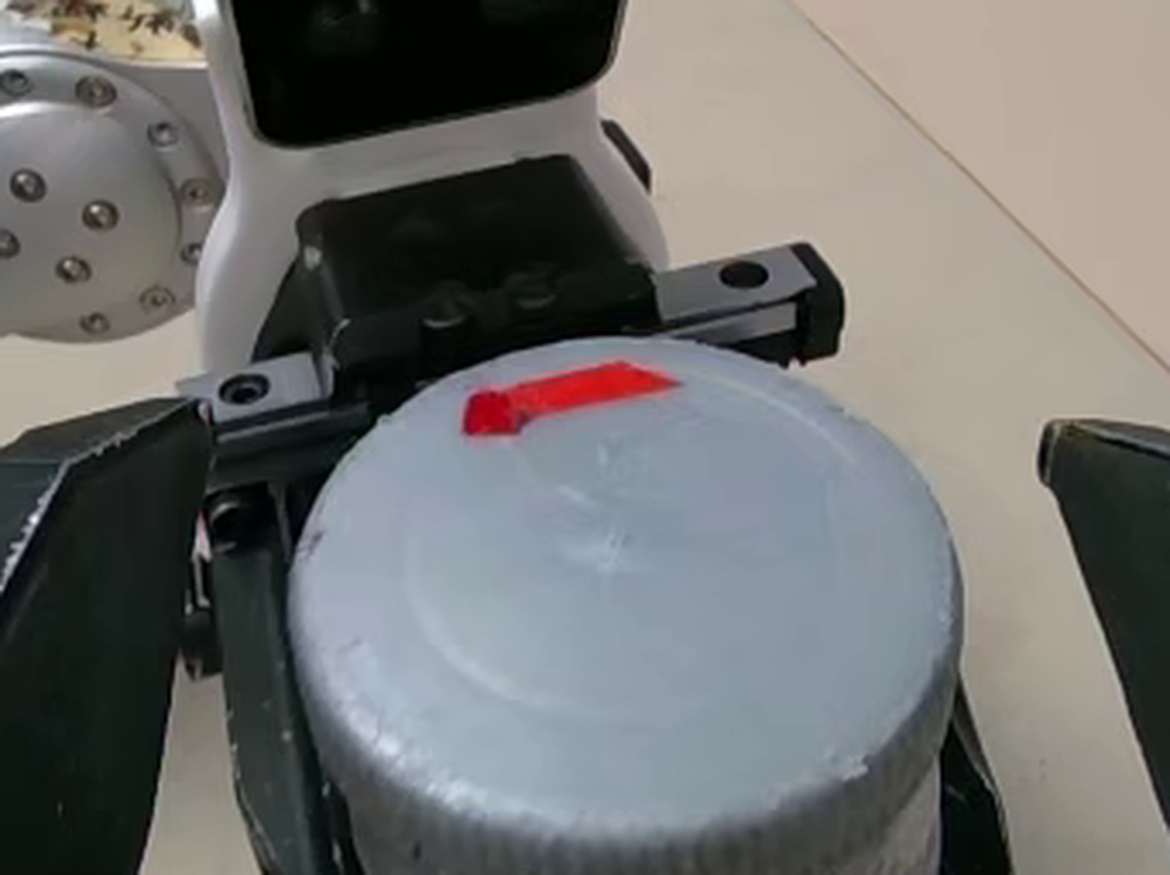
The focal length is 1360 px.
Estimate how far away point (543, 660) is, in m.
0.086
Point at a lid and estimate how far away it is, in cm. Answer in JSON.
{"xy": [619, 605], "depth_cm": 9.0}
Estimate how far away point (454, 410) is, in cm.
10.7
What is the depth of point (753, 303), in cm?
15.5
